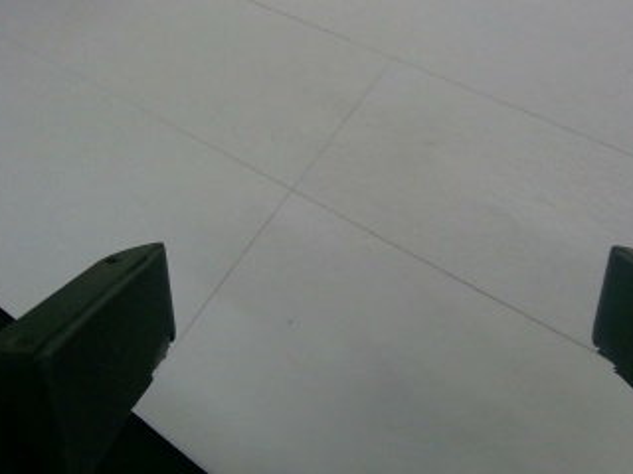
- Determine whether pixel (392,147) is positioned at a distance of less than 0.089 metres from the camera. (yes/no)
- No.
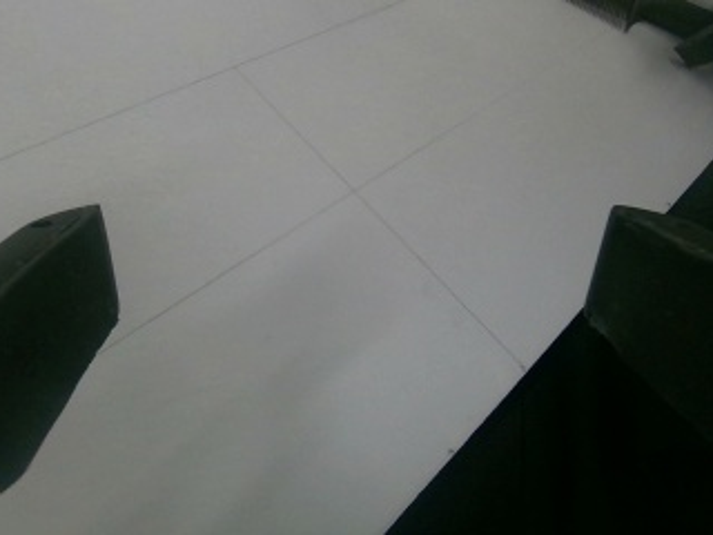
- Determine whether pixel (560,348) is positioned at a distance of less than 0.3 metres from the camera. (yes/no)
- Yes.
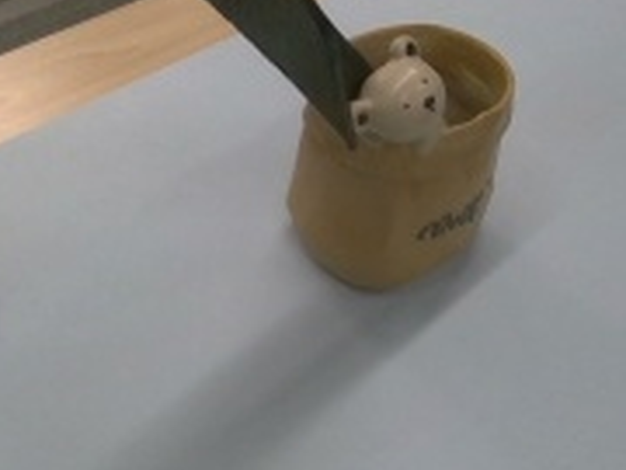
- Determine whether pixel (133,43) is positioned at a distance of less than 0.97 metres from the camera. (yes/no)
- Yes.
